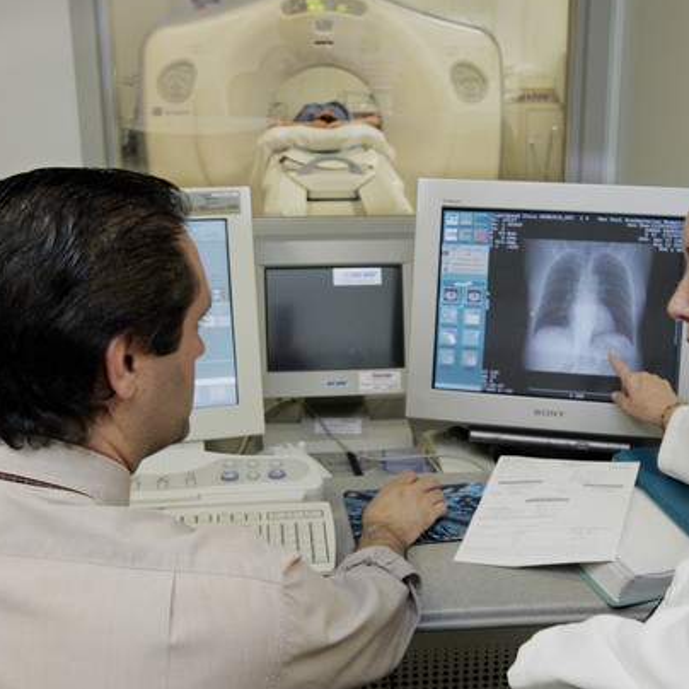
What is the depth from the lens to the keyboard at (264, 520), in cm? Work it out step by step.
Opposite edges: (158, 509), (330, 504)
Real span parallel to the image plane ≈ 25.4 cm
Span in the image = √((330 - 158)² + (509 - 504)²) = 172 px
Focal length ≈ 940 px
Distance = focal length · real span / span in the image = 940 · 25.4 / 172 = 138.8 cm
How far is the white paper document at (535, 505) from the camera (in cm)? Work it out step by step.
Opposite edges: (454, 560), (638, 465)
Real span parallel to the image plane ≈ 31.1 cm
Span in the image = √((638 - 454)² + (560 - 465)²) = 207 px
Distance = focal length · real span / span in the image = 940 · 31.1 / 207 = 141.2 cm
